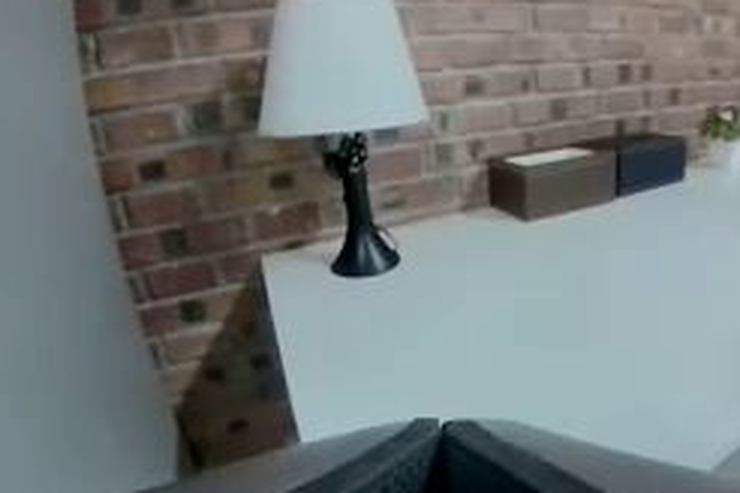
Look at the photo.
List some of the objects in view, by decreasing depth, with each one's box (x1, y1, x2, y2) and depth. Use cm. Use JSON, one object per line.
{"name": "black box", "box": [587, 132, 689, 198], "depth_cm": 82.3}
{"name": "brown box", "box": [490, 150, 617, 222], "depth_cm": 71.7}

